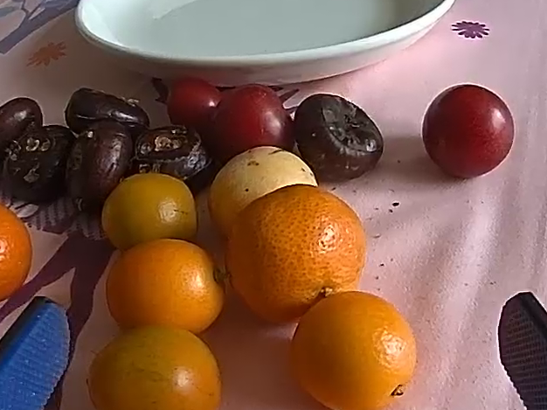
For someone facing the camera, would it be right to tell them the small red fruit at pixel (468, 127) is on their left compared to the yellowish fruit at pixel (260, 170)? yes
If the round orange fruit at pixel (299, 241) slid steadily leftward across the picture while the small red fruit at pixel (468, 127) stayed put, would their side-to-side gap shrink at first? no
